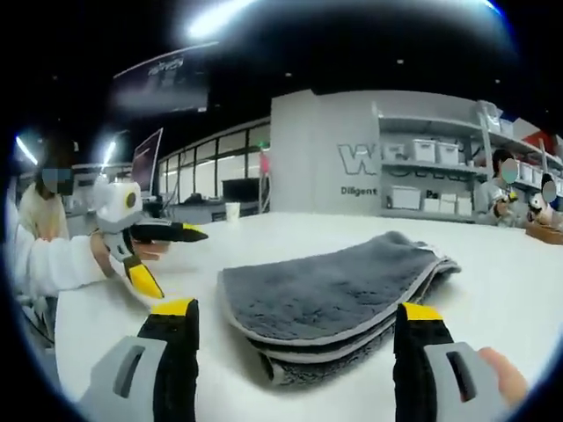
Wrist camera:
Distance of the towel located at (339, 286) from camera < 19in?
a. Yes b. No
a
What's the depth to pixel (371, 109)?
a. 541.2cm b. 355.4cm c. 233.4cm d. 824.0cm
c
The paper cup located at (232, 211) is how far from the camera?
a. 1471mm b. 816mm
b
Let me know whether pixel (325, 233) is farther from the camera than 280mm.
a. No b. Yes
b
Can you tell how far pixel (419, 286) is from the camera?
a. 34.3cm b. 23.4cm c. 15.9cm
c
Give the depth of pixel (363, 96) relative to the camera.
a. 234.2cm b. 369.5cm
a
